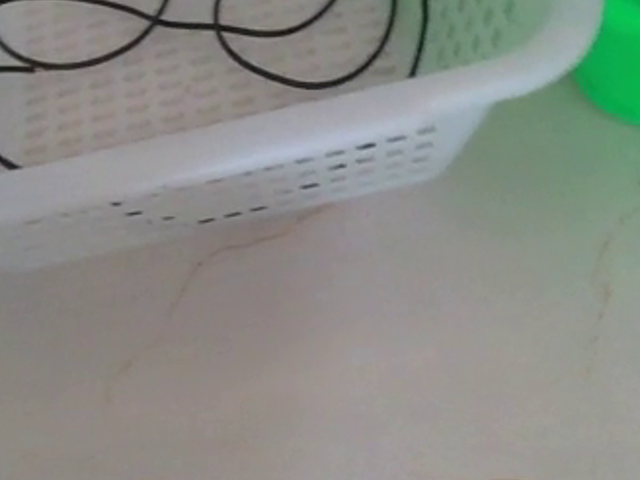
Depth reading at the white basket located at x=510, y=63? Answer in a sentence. In this image, the depth of the white basket located at x=510, y=63 is roughly 21.0 cm.
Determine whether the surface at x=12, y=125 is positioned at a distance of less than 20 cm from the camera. No.
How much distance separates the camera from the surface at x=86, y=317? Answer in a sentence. The surface at x=86, y=317 lies at roughly 30.5 cm from the camera.
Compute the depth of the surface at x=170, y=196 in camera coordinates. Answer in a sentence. The camera is separated from the surface at x=170, y=196 by 25.1 cm.
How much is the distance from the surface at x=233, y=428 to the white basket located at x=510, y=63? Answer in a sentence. The real-world distance between the surface at x=233, y=428 and the white basket located at x=510, y=63 is approximately 15.9 cm.
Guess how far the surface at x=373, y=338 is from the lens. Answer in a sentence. The surface at x=373, y=338 has a depth from the camera of 28.9 cm.
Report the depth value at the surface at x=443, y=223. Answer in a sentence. The surface at x=443, y=223 appears at a camera distance of 30.7 cm.
